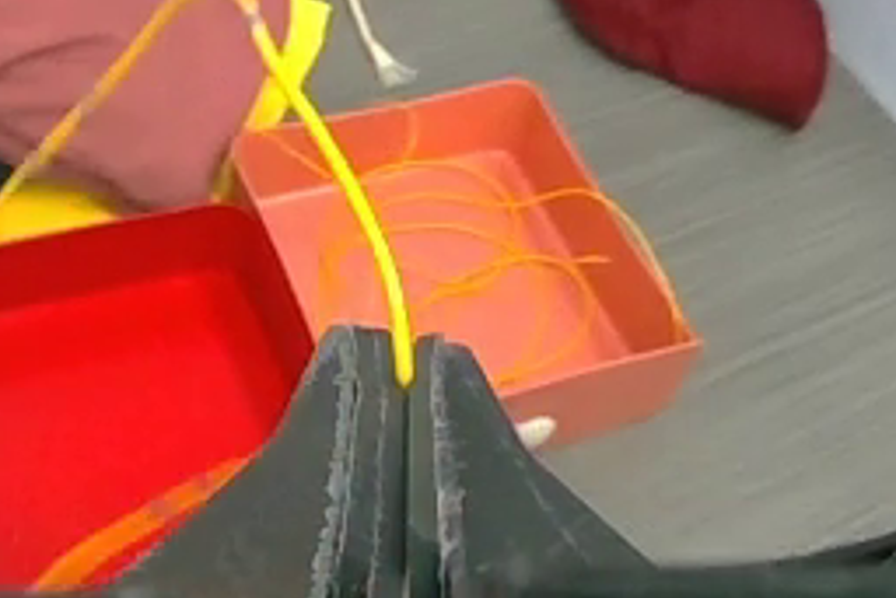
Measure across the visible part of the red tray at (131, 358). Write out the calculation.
Actual size ≈ 13.9 cm
Edge pixels: (72, 230), (129, 512)
Size in the image = √((129 - 72)² + (512 - 230)²) = 288 px
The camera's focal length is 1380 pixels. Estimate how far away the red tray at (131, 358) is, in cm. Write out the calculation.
Distance from the camera = focal length · actual size / size in the image = 1380 · 13.9 / 288 = 66.6 cm
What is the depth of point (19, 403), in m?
0.661
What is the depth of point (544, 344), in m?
0.740
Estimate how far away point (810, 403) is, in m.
0.747
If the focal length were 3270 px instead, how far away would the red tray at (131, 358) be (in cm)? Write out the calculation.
Distance from the camera = focal length · actual size / size in the image = 3270 · 13.9 / 288 = 157.8 cm
